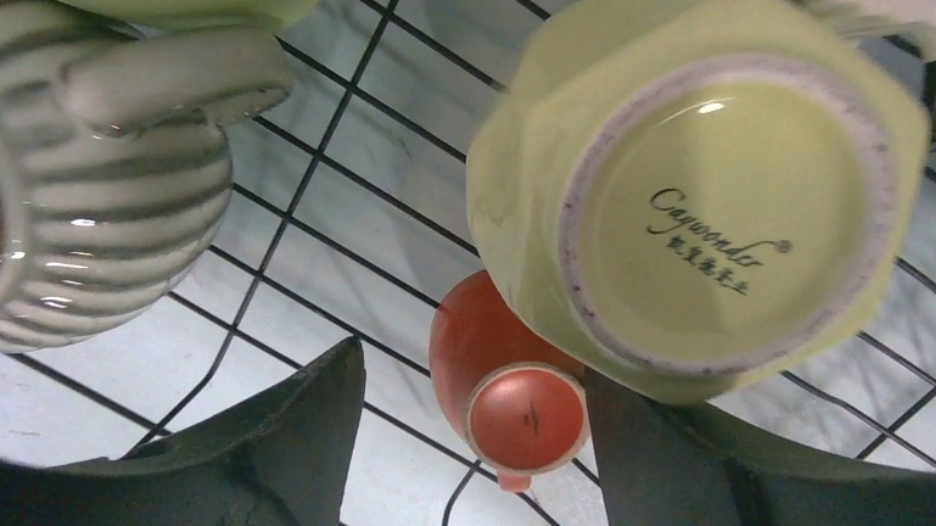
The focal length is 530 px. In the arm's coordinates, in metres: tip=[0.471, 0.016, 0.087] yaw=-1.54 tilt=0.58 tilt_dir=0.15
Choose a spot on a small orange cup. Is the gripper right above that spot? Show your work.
Small orange cup: at (513, 396)
Going straight down, the gripper lands at: (476, 339)
Offset right in the picture ≈ 0.012 m
Offset up in the picture ≈ -0.011 m
Picture right, in the arm's axes = (cos(yaw), sin(yaw)) = (cos(-1.54), sin(-1.54)) = (0.031, -1.000)
Picture up, in the arm's axes = (-sin(yaw), cos(yaw)) = (1.000, 0.031)
Move = offset right × picture right + offset up × picture up = 0.012 × (0.031, -1.000) + (-0.011) × (1.000, 0.031) = (-0.011, -0.012) m
New position = tip + move = (0.471, 0.016) + (-0.011, -0.012) = (0.460, 0.004) m
Length of the move = √((-0.011)² + (-0.012)²) = 0.016 m
Lined up (within 0.02 m)? 0.016 < 0.02, so yes
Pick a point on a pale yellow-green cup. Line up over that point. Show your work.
Pale yellow-green cup: at (701, 207)
Going straight down, the gripper lands at: (476, 339)
Offset right in the picture ≈ 0.039 m
Offset up in the picture ≈ 0.050 m
Picture right, in the arm's axes = (cos(yaw), sin(yaw)) = (cos(-1.54), sin(-1.54)) = (0.031, -1.000)
Picture up, in the arm's axes = (-sin(yaw), cos(yaw)) = (1.000, 0.031)
Move = offset right × picture right + offset up × picture up = 0.039 × (0.031, -1.000) + 0.050 × (1.000, 0.031) = (0.051, -0.037) m
New position = tip + move = (0.471, 0.016) + (0.051, -0.037) = (0.522, -0.021) m
Length of the move = √(0.051² + (-0.037)²) = 0.063 m
Lined up before moving (within 0.02 m)? 0.063 ≥ 0.02, so no
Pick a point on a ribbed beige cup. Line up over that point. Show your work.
Ribbed beige cup: at (93, 183)
Going straight down, the gripper lands at: (476, 339)
Offset right in the picture ≈ -0.089 m
Offset up in the picture ≈ 0.049 m
Picture right, in the arm's axes = (cos(yaw), sin(yaw)) = (cos(-1.54), sin(-1.54)) = (0.031, -1.000)
Picture up, in the arm's axes = (-sin(yaw), cos(yaw)) = (1.000, 0.031)
Move = offset right × picture right + offset up × picture up = -0.089 × (0.031, -1.000) + 0.049 × (1.000, 0.031) = (0.046, 0.091) m
New position = tip + move = (0.471, 0.016) + (0.046, 0.091) = (0.517, 0.107) m
Length of the move = √(0.046² + 0.091²) = 0.102 m
Lined up before moving (within 0.02 m)? 0.102 ≥ 0.02, so no
